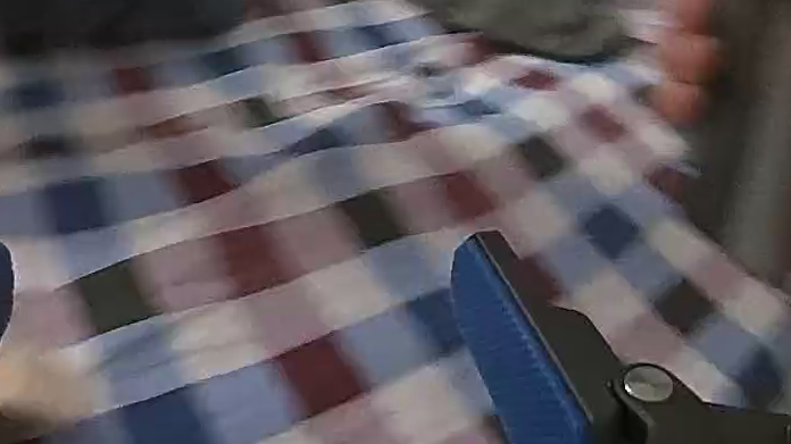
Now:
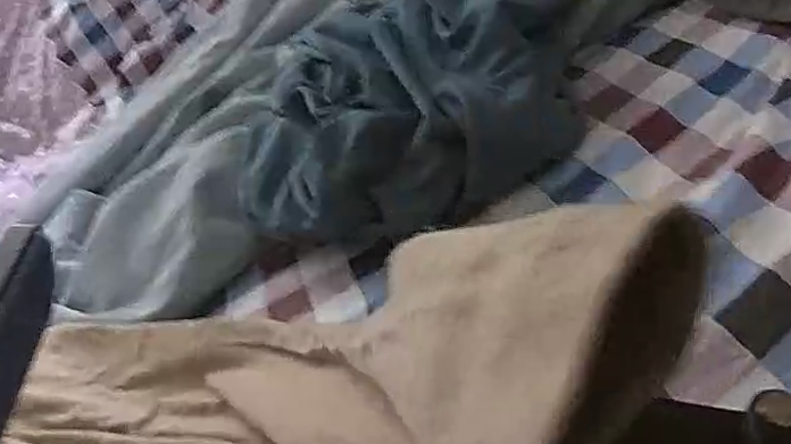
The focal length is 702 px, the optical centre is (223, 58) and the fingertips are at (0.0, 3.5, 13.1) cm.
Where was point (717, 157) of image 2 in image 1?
[354, 90]
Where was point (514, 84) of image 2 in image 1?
out of view
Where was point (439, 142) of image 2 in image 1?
out of view
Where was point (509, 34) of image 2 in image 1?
out of view
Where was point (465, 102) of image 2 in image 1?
out of view
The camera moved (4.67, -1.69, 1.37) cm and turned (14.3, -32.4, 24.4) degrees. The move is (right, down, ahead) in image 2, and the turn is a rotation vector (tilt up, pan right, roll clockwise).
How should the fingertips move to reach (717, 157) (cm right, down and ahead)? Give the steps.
Match in image 1: (354, 90)
Lens distortion: too large to triangulate
Depth ≈ 24.0 cm
Right of the camera ≈ 20.8 cm
Down from the camera ≈ 4.2 cm
Offset = (right, down, depth) - fingertips = (20.8, 4.2, 24.0) - (0.0, 3.5, 13.1) = (20.8, 0.7, 10.9) cm
Would closing now pinch that exact spot? no
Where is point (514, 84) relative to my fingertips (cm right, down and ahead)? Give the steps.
Match in image 1: out of view, so can't triangulate
Depth ≈ 32.6 cm
Right of the camera ≈ 14.4 cm
Down from the camera ≈ 1.3 cm
Offset = (right, down, depth) - fingertips = (14.4, 1.3, 32.6) - (0.0, 3.5, 13.1) = (14.4, -2.2, 19.5) cm
Would closing now pinch that exact spot? no
